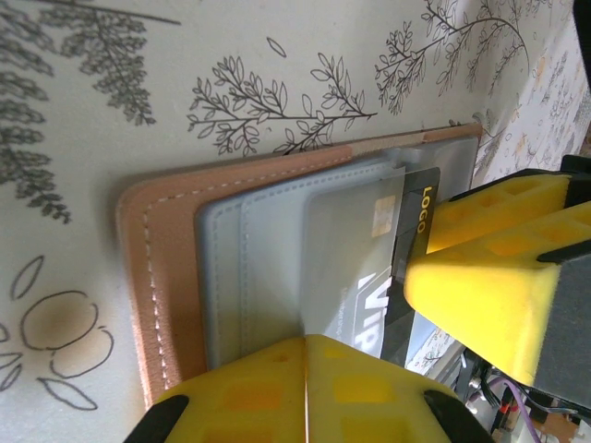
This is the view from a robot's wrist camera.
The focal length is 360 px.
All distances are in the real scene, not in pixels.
- Kindly provide the distance between point (554,367) and point (560,104). Tell me briefly.
- Estimated: 0.294 meters.
- Give me the depth of point (246,209). Tell me briefly.
- Roughly 0.071 meters from the viewpoint.
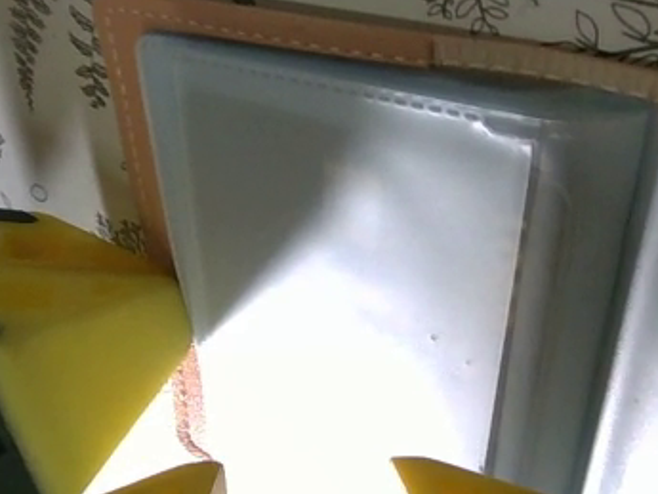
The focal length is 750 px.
- Kindly provide the distance between point (433,367) and point (590,98). Tell me briefly.
- Estimated: 0.042 meters.
- Give me the depth of point (538,185). Tell me briefly.
- Roughly 0.080 meters from the viewpoint.
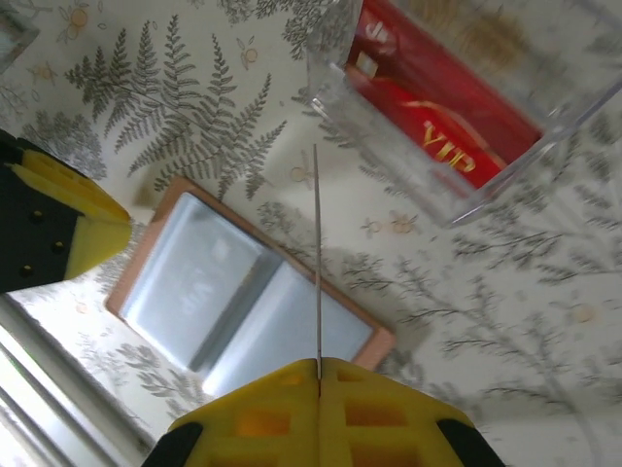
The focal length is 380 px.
- Kindly provide the distance between point (605,204) and point (542,449). Tell me briefly.
- Estimated: 0.128 meters.
- Give me the depth of point (315,256). Tell me briefly.
- Roughly 0.216 meters from the viewpoint.
